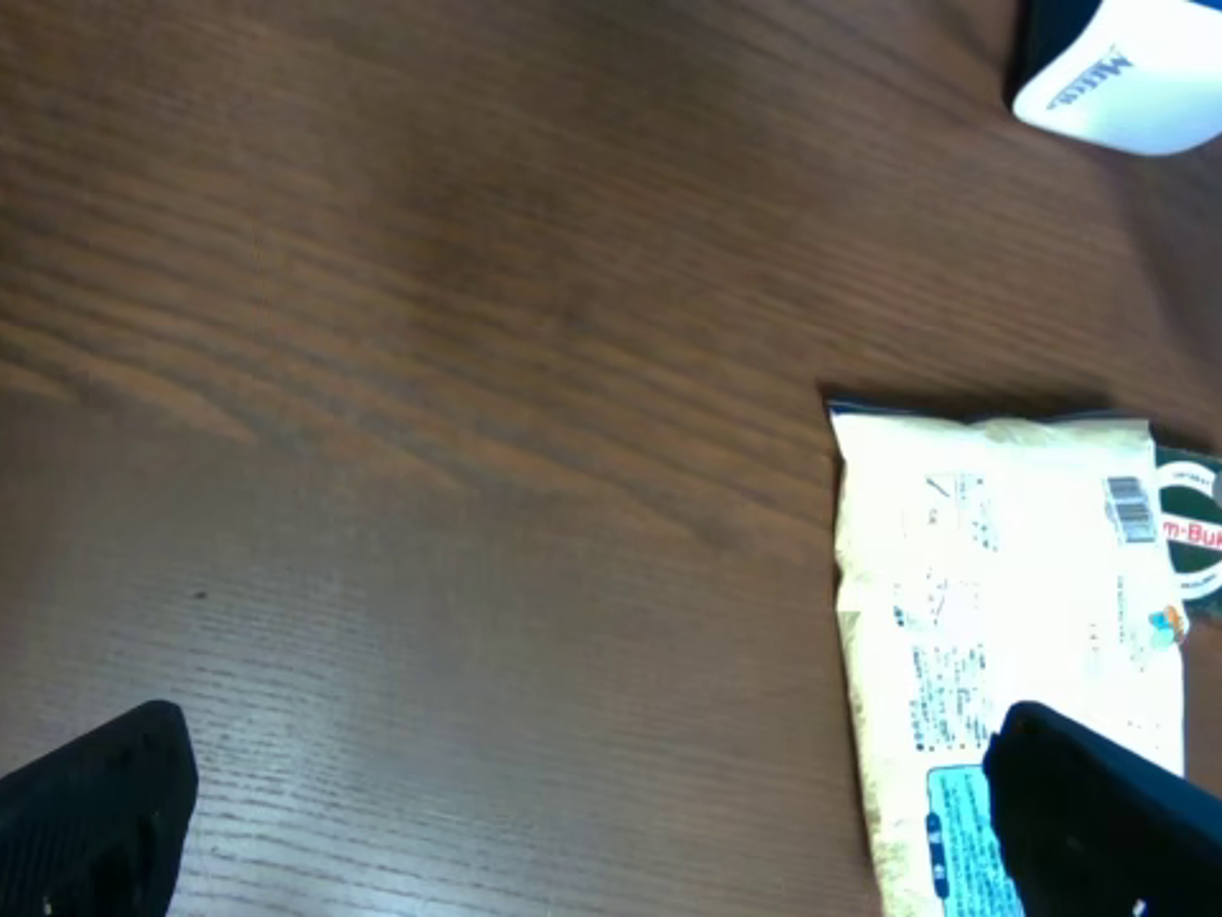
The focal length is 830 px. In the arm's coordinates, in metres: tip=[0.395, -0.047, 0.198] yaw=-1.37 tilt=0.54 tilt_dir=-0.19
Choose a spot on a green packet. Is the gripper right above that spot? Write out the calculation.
Green packet: pixel (1207, 487)
Where the gripper would land: (453, 575)
Error right in the image ≈ 0.297 m
Error up in the image ≈ 0.034 m
Image right, in the arm's axes = (cos(yaw), sin(yaw)) = (cos(-1.37), sin(-1.37)) = (0.199, -0.980)
Image up, in the arm's axes = (-sin(yaw), cos(yaw)) = (0.980, 0.199)
Move = error right × image right + error up × image up = 0.297 × (0.199, -0.980) + 0.034 × (0.980, 0.199) = (0.092, -0.284) m
Goal = tip + move = (0.395, -0.047) + (0.092, -0.284) = (0.487, -0.331) m
Length of the move = √(0.092² + (-0.284)²) = 0.299 m
Lined up (within 0.02 m)? 0.299 ≥ 0.02, so no
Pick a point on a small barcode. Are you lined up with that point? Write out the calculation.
Small barcode: pixel (1129, 500)
Where the gripper would land: (453, 575)
Error right in the image ≈ 0.237 m
Error up in the image ≈ 0.028 m
Image right, in the arm's axes = (cos(yaw), sin(yaw)) = (cos(-1.37), sin(-1.37)) = (0.199, -0.980)
Image up, in the arm's axes = (-sin(yaw), cos(yaw)) = (0.980, 0.199)
Move = error right × image right + error up × image up = 0.237 × (0.199, -0.980) + 0.028 × (0.980, 0.199) = (0.075, -0.227) m
Goal = tip + move = (0.395, -0.047) + (0.075, -0.227) = (0.470, -0.274) m
Length of the move = √(0.075² + (-0.227)²) = 0.239 m
Lined up (within 0.02 m)? 0.239 ≥ 0.02, so no
